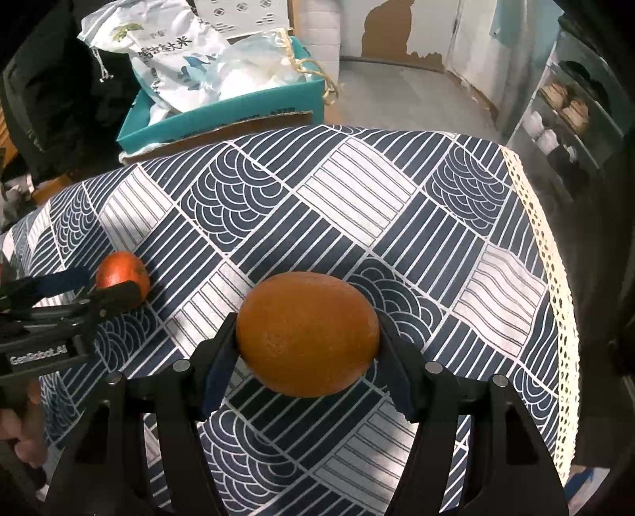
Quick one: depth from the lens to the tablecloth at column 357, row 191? 185 millimeters
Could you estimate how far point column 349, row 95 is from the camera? 904 millimeters
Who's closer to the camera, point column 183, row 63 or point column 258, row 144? Point column 258, row 144
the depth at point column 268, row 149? 192 millimeters
